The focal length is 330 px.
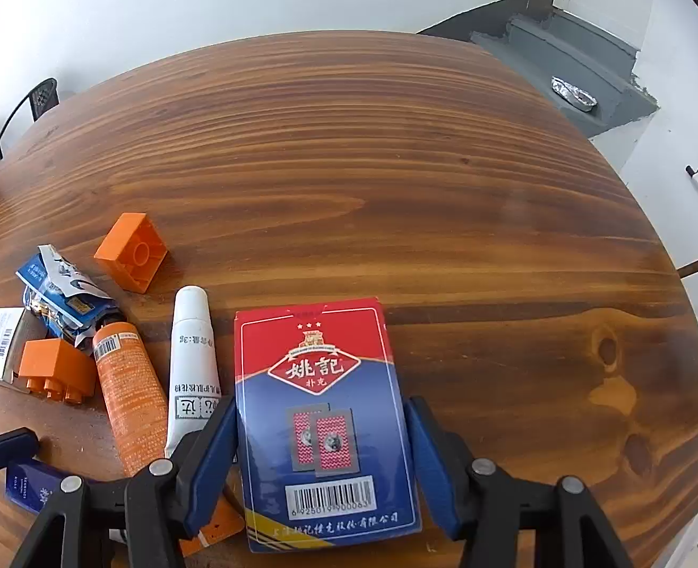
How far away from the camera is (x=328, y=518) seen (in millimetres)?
83

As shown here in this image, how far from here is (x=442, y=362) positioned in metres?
0.134

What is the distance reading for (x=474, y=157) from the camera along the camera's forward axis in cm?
22.4

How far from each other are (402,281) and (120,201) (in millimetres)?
208

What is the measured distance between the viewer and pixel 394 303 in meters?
0.150

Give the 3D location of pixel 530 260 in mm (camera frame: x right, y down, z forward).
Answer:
(105, -16, 169)

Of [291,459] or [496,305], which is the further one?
[496,305]

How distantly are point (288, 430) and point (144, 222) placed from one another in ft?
0.407

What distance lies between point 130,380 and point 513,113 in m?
0.389

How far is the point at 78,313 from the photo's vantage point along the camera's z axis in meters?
0.117

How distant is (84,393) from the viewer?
111 mm

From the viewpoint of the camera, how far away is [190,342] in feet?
0.388

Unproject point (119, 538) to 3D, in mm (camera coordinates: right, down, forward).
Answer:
(-89, 97, 73)

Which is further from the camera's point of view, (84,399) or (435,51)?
(435,51)

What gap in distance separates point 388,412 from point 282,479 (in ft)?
0.137

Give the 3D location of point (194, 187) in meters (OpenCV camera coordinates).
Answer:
(-0.102, -0.068, 0.197)

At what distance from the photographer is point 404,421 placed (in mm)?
101

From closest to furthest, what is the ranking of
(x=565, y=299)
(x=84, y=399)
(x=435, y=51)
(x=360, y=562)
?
1. (x=360, y=562)
2. (x=84, y=399)
3. (x=565, y=299)
4. (x=435, y=51)

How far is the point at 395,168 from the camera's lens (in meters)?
0.207

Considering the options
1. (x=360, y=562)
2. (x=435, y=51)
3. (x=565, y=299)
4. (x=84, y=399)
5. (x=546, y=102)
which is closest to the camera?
(x=360, y=562)

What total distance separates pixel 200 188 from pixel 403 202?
0.131 meters

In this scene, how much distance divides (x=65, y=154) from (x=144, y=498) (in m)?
0.422

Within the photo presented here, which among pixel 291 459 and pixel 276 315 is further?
pixel 276 315
